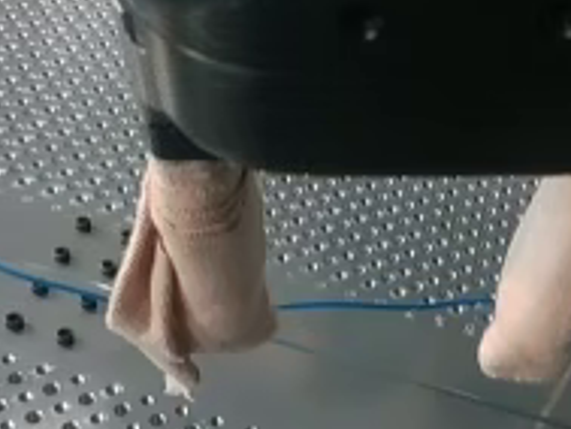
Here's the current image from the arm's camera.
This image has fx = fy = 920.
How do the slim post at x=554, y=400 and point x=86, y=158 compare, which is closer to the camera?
slim post at x=554, y=400
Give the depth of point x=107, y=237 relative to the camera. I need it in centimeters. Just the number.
59.4
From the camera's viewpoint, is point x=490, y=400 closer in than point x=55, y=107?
yes
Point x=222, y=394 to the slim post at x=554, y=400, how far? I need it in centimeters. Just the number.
20.1
